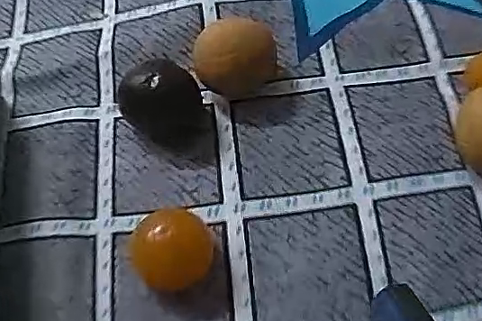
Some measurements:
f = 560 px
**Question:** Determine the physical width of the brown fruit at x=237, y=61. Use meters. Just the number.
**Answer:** 0.027

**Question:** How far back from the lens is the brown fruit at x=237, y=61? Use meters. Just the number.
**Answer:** 0.172

